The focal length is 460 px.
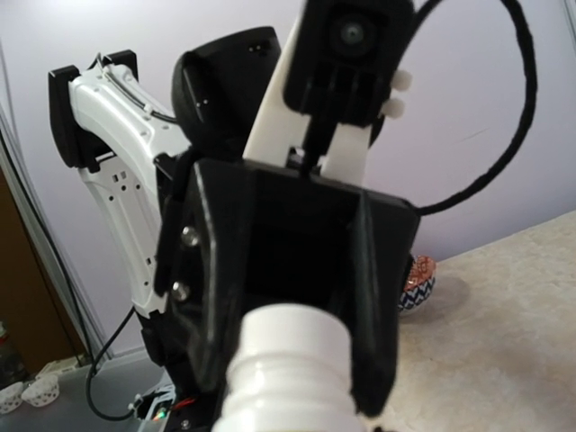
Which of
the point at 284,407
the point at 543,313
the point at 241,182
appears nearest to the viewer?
the point at 284,407

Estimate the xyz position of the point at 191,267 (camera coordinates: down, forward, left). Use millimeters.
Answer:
(18, 158, 32)

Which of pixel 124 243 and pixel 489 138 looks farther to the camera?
pixel 489 138

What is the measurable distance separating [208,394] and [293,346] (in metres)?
0.54

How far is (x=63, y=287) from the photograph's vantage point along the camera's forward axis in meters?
0.80

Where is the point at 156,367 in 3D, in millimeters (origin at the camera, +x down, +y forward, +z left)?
(256, 742, 216)

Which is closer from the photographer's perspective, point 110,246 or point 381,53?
point 381,53

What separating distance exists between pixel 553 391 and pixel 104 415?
58.8 cm

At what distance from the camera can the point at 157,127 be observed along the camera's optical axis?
35.3 centimetres

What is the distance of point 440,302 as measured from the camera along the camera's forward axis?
62.0 cm

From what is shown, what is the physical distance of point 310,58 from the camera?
0.15m

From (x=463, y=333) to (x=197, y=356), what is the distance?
1.637ft

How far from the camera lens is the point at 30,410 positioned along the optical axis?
719mm

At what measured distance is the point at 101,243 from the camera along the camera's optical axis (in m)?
0.79

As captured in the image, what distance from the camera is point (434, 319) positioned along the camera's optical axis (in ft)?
1.92

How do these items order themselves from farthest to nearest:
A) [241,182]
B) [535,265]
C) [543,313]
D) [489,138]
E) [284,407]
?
[489,138]
[535,265]
[543,313]
[241,182]
[284,407]

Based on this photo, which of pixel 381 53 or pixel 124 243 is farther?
pixel 124 243

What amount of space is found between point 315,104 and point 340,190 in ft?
0.10

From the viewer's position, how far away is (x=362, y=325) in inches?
4.68

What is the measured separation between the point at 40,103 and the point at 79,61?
4.03 inches

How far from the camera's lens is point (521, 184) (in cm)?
76.9

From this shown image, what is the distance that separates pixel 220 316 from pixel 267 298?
7.1 cm

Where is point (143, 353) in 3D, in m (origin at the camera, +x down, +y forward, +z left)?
(0.250, 0.802, 0.256)
